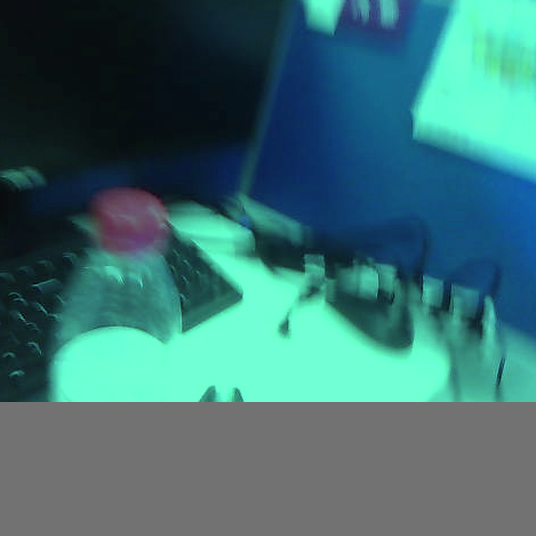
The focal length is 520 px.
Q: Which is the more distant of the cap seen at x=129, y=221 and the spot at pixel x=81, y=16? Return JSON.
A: {"answer": "spot at pixel x=81, y=16"}
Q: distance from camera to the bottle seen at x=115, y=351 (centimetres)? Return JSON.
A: {"answer_cm": 24.3}
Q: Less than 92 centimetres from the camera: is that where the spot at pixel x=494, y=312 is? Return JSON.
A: {"answer": true}
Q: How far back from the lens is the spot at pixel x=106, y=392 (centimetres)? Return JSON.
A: {"answer_cm": 24.5}
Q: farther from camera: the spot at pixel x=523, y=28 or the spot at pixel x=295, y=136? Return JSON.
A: {"answer": "spot at pixel x=295, y=136"}
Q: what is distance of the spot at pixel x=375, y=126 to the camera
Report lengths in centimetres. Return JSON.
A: {"answer_cm": 78.4}
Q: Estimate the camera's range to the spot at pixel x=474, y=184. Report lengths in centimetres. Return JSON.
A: {"answer_cm": 70.8}
